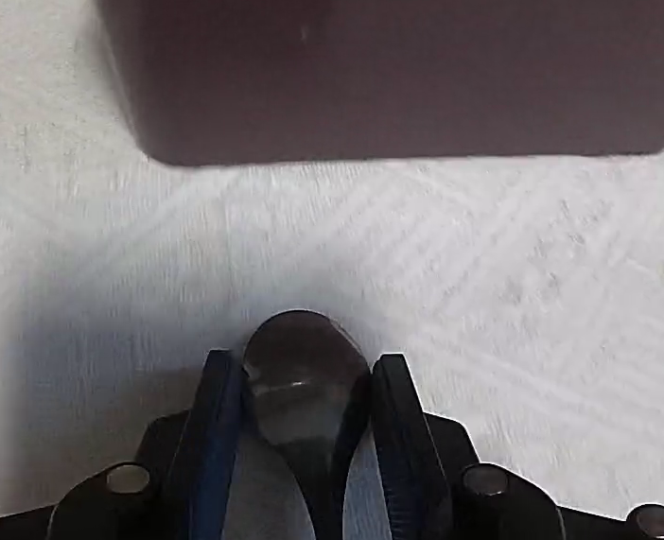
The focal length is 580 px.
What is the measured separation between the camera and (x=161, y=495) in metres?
0.080

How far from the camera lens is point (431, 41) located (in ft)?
0.363

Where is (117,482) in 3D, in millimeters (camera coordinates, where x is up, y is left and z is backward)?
(-33, 32, -80)

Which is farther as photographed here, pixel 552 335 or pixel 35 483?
pixel 552 335

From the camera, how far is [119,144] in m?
0.153

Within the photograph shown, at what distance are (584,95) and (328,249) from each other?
0.076 meters

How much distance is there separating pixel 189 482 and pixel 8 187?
4.24 inches

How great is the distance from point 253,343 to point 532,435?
0.232 feet

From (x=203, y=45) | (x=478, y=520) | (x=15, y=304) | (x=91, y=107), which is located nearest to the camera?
(x=478, y=520)

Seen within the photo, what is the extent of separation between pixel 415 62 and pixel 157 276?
0.079m

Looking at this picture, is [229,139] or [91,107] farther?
[91,107]

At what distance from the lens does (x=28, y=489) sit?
0.114 meters

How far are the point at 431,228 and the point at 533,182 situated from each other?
0.037 m

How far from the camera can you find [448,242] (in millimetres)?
151

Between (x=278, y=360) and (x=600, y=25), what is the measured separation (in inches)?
3.97

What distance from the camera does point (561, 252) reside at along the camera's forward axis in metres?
0.154

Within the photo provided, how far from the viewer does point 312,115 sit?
0.421 ft

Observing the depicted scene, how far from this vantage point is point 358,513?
0.121 metres

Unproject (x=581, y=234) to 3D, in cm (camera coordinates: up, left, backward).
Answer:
(0.9, -7.2, -15.7)

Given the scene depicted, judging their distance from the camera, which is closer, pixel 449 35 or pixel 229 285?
pixel 449 35

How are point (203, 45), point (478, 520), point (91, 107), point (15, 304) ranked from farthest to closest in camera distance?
point (91, 107) → point (15, 304) → point (203, 45) → point (478, 520)

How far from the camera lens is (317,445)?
0.114 m

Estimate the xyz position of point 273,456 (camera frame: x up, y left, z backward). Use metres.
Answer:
(-0.042, 0.012, -0.124)
